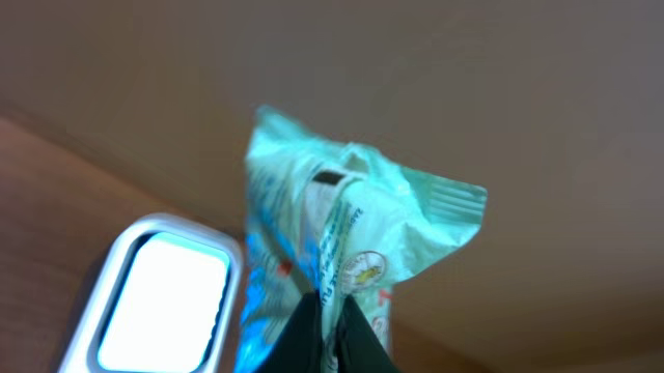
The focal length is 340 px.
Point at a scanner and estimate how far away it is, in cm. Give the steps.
Pixel: (156, 300)
Edge pixels: (92, 288), (229, 324)
Apparent span = √((229 - 92)² + (324 - 288)²) = 142 px
True span ≈ 9.0 cm
Depth = focal length · true span / apparent span = 340 · 9.0 / 142 = 21.5 cm
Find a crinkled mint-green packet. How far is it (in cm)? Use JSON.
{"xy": [342, 217], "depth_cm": 8.9}
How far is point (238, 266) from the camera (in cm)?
25.7
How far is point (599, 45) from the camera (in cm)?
21.3
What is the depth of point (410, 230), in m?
0.094
